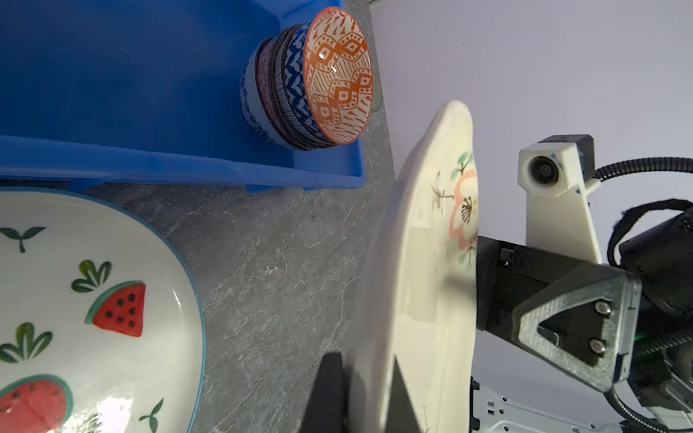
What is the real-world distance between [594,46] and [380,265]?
77.3cm

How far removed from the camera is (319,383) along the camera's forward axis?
3.27 inches

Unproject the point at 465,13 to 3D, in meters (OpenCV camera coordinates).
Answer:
(0.266, -0.424, 0.704)

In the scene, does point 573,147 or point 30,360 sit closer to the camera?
point 30,360

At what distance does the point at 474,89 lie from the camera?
0.711 meters

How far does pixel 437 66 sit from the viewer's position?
29.10 inches

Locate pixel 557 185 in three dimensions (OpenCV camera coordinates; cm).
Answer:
(14.1, -2.0, 22.0)

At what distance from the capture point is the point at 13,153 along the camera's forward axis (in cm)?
12.6

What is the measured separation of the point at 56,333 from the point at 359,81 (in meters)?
0.302

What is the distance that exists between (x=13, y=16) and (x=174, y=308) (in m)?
0.200

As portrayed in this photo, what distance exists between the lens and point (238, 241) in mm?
345

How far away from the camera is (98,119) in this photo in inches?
9.23

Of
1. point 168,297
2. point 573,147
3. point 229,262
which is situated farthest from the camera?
point 229,262

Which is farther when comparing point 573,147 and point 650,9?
point 650,9

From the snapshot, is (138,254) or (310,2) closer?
(138,254)

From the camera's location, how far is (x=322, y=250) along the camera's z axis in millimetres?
475

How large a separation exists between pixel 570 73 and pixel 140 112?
0.738m

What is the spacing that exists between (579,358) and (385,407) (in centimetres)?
17.6

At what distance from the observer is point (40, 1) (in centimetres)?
21.0

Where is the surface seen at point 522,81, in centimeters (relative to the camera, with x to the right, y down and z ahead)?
(36.8, -26.5, 67.1)

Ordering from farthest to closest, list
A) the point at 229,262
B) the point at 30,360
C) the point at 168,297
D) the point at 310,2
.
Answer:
the point at 310,2 → the point at 229,262 → the point at 168,297 → the point at 30,360

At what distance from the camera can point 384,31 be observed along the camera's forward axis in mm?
787

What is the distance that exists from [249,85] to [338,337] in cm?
33.5
